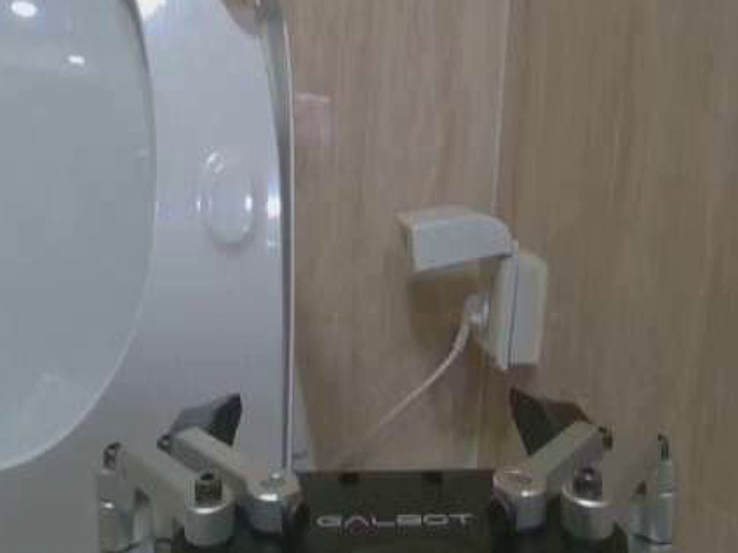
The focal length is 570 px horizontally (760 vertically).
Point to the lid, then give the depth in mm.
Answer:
[23, 213], 384 mm

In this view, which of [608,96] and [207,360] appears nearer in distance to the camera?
[207,360]

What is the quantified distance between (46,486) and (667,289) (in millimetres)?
463

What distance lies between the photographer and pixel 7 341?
376 mm

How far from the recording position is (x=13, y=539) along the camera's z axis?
341mm

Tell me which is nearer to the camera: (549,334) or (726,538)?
(726,538)

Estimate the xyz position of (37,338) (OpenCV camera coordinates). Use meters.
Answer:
(-0.227, 0.031, 0.381)

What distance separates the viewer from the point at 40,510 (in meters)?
0.337

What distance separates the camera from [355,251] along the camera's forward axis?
0.698 metres

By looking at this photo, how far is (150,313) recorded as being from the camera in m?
0.333

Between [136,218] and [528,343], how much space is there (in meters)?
0.432

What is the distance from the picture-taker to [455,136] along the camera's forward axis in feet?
2.307

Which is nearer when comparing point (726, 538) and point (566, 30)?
point (726, 538)

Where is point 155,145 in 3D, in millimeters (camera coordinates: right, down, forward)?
(-133, -62, 345)

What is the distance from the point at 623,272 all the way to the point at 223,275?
366mm

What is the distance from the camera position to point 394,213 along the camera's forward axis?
0.702 metres

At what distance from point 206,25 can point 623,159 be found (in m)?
0.379

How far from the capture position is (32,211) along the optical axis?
38.6 centimetres
